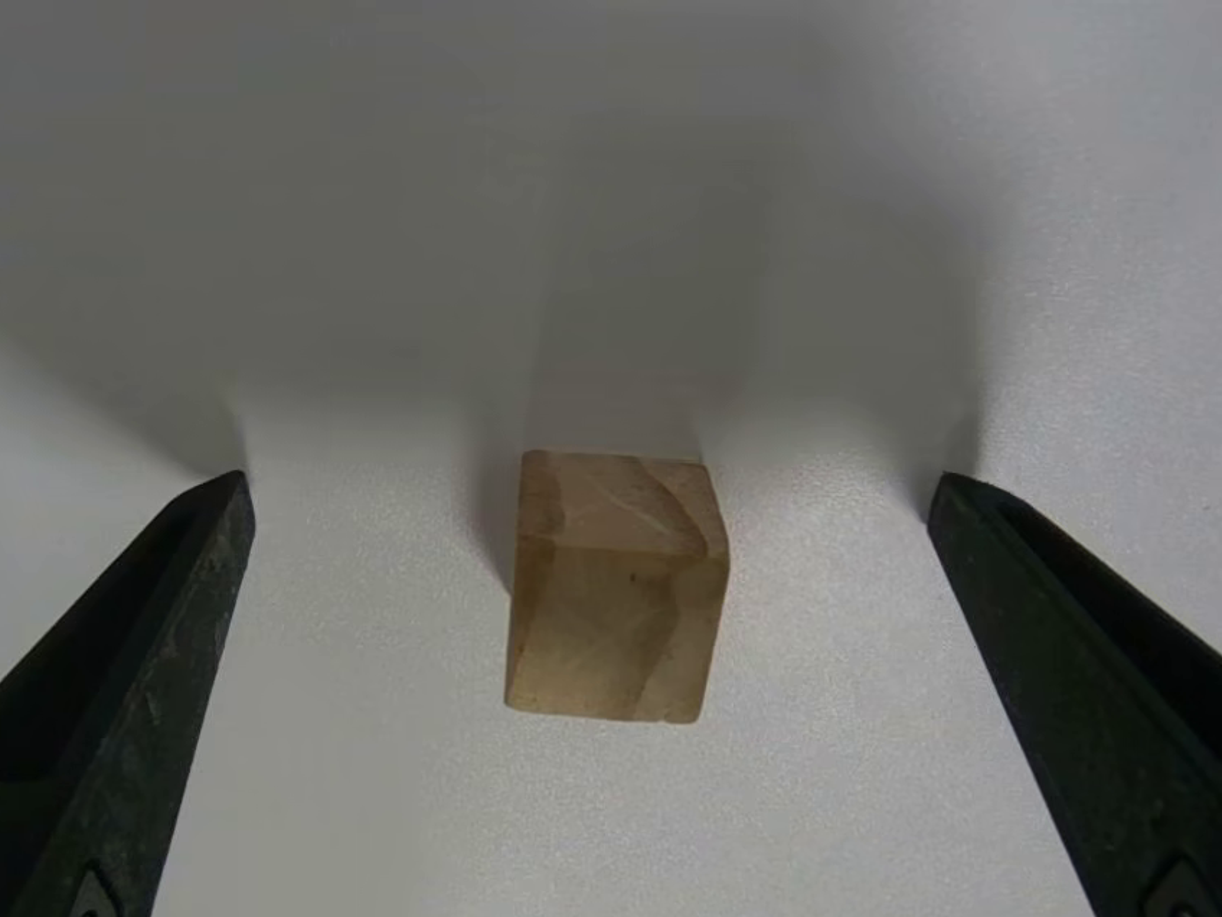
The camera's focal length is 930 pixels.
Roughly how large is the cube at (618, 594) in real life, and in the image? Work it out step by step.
Physical span ≈ 3.6 cm
Endpoints: (611, 719), (628, 453)
Span in pixels = √((628 − 611)² + (719 − 453)²) = 267 px
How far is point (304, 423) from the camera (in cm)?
13.1
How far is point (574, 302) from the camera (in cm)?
12.1
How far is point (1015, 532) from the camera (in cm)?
10.7
